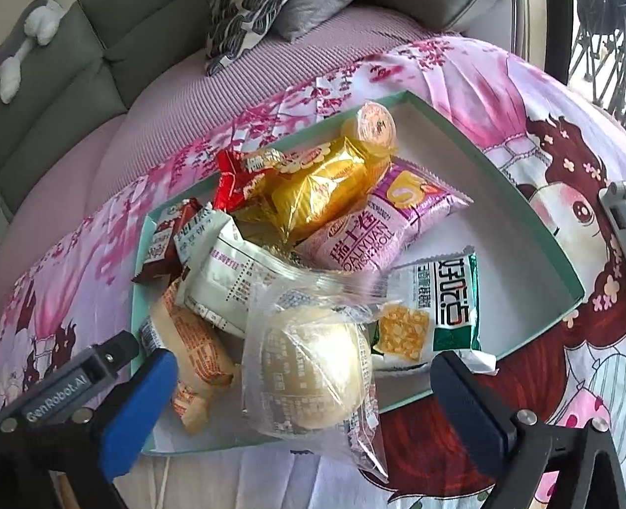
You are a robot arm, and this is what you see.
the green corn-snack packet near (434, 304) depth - 14.2 cm
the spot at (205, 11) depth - 65.2 cm
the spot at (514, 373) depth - 13.6 cm
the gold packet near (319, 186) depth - 19.3 cm
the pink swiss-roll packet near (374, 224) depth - 17.1 cm
